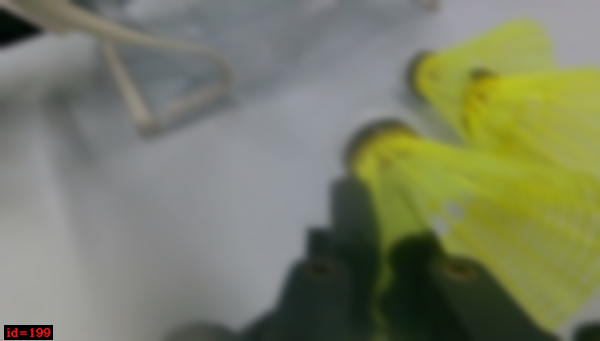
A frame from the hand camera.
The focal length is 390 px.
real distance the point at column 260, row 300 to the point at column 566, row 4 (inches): 11.6
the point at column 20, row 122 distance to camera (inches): 12.5
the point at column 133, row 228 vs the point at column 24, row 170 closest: point at column 133, row 228
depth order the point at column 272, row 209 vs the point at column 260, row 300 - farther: point at column 272, row 209
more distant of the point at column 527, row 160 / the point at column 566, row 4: point at column 566, row 4
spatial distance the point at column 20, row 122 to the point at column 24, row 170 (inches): 2.6
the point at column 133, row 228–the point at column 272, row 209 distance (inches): 3.0
